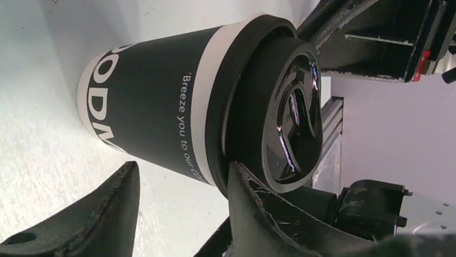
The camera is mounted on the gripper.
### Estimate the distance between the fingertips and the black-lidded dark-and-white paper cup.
approximately 3.8 centimetres

